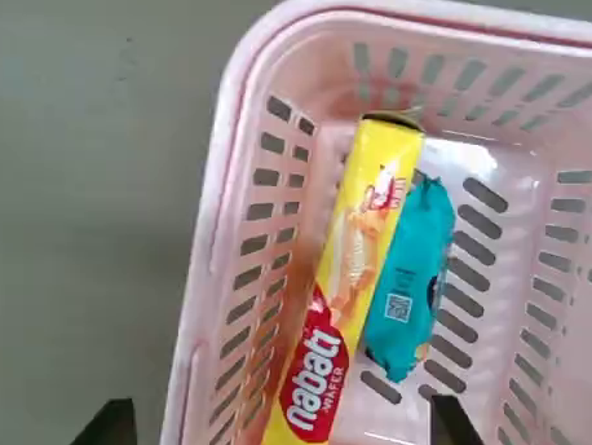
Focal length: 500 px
Assess if the spot at 104,30 is at a larger distance from the camera than the spot at 403,48. -> Yes
What distance separates the spot at 477,308 from the camera, in m? A rough figure will do. -> ~0.33 m
Is the spot at 169,4 less than 0.62 m away from where the picture was taken? -> Yes
So how far away from us is the spot at 573,12 in this picture, in m? A rough figure will do. -> ~0.31 m
What's the camera depth reading for the spot at 220,100, in m? A rough figure will do. -> ~0.20 m
For this image, determine the depth of the spot at 367,368. Give it in m. A rough figure will do. -> ~0.35 m
Measure the straight-line distance from the spot at 104,30 to the spot at 477,308. Give it in m. A rough figure will do. -> ~0.33 m
